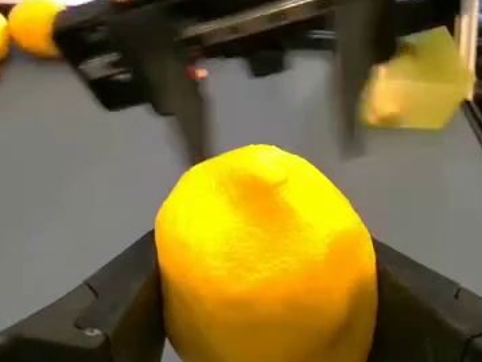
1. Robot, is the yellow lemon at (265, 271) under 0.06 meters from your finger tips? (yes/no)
yes
